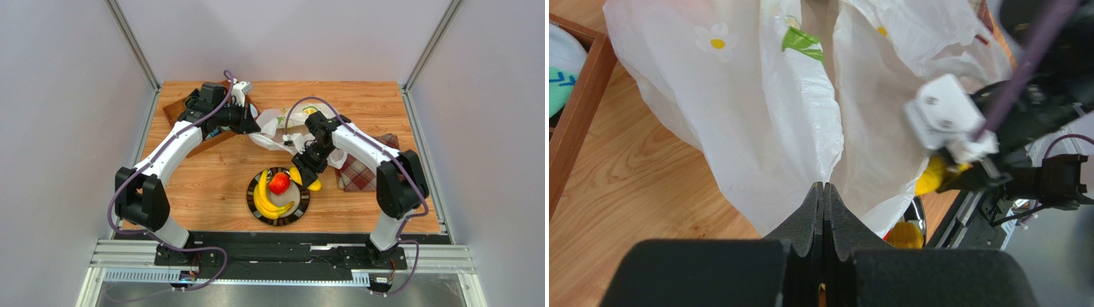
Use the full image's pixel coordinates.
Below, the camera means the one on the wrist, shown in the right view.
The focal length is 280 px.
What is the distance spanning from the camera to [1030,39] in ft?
0.534

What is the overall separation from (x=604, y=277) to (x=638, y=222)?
56 mm

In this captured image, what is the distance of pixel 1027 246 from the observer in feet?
1.910

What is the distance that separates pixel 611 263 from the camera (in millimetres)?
264

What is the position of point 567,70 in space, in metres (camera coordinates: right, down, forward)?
(-0.223, -0.074, 0.237)

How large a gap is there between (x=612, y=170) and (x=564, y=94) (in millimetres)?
78

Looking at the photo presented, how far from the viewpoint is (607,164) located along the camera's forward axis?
26.8 centimetres

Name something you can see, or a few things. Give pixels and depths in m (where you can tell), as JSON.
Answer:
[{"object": "plastic bag", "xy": [760, 115]}, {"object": "wooden tray", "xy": [581, 121], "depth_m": 0.241}]

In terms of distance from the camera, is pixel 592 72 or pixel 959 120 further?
pixel 592 72

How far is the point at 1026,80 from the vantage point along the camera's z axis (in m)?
0.211

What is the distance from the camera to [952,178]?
28.6 centimetres

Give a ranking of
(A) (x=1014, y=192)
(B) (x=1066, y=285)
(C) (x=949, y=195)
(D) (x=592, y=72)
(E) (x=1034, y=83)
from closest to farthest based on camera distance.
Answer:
(E) (x=1034, y=83)
(D) (x=592, y=72)
(C) (x=949, y=195)
(A) (x=1014, y=192)
(B) (x=1066, y=285)

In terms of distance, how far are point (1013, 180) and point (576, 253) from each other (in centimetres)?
65.6

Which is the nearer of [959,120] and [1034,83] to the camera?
[959,120]

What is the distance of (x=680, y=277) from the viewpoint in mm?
32

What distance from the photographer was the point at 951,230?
492 mm

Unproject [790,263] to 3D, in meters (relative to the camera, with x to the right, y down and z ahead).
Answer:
(-0.005, 0.015, 0.038)

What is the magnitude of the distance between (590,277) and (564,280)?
0.018m
